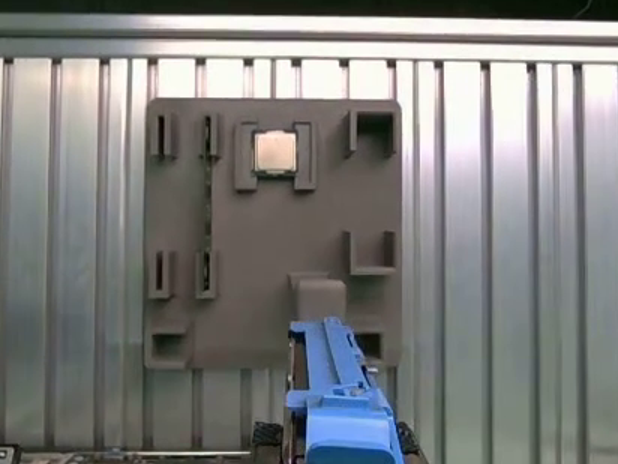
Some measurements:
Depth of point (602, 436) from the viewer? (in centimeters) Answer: 50 cm.
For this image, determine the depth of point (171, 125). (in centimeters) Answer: 46 cm.
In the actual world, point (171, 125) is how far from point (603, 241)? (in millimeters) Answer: 369 mm.
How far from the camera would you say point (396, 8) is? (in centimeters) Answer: 129 cm.
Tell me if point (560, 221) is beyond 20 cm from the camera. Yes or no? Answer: Yes.
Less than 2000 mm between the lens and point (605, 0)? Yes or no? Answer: Yes.
